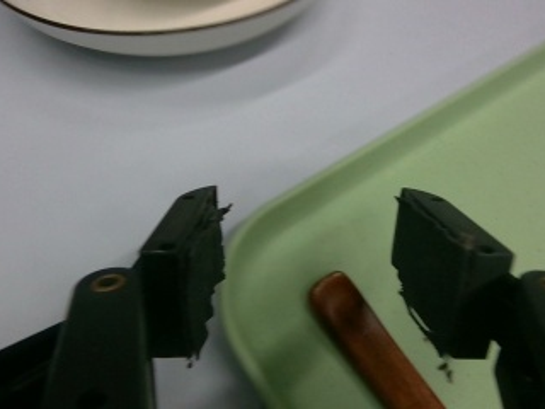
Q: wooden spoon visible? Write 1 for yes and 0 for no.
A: 1
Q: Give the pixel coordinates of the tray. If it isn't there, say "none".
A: (x=527, y=135)
